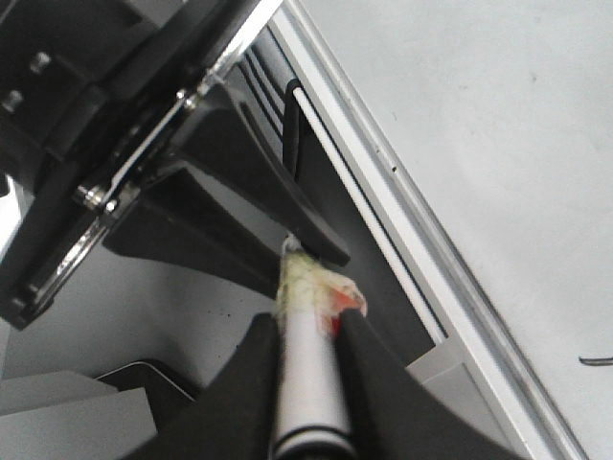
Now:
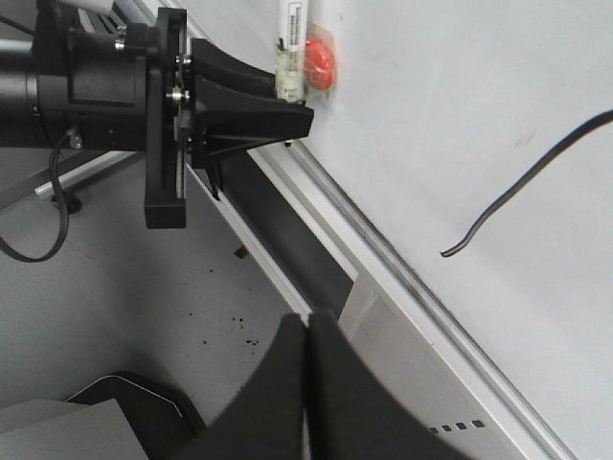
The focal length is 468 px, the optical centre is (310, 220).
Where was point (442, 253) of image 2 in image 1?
[581, 359]
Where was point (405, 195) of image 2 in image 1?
[552, 283]
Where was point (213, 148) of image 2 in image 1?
moved
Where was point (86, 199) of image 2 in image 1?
hidden
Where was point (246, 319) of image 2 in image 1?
hidden
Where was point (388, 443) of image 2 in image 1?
on the gripper
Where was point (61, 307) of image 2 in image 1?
[108, 282]
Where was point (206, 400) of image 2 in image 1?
hidden
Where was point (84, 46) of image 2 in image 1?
moved
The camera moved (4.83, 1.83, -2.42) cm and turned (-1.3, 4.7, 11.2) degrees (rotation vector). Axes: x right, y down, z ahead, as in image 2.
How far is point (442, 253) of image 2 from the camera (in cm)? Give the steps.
Match in image 1: (581, 359)
Lens distortion: small
With the camera's turn undone = (581, 359) rotated by (1.3, -4.7, -11.2) degrees = (550, 293)
Shift in x = 550 − 442 = 108 px
Pixels from centre = 550 − 310 = 240 px
Depth = (focal length × move right − pixels from centre × move ahead) / shift = (468 × 4.83 − 240 × (-2.42)) / 108 = (2260.44 − (-580.8)) / 108 = 2841.24 / 108 = 26.3 cm
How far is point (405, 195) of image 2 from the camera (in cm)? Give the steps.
Match in image 1: (552, 283)
Lens distortion: small
With the camera's turn undone = (552, 283) rotated by (1.3, -4.7, -11.2) degrees = (511, 228)
Shift in x = 511 − 405 = 106 px
Pixels from centre = 511 − 310 = 201 px
Depth = (focal length × move right − pixels from centre × move ahead) / shift = (468 × 4.83 − 201 × (-2.42)) / 106 = (2260.44 − (-486.42)) / 106 = 2746.86 / 106 = 25.9 cm
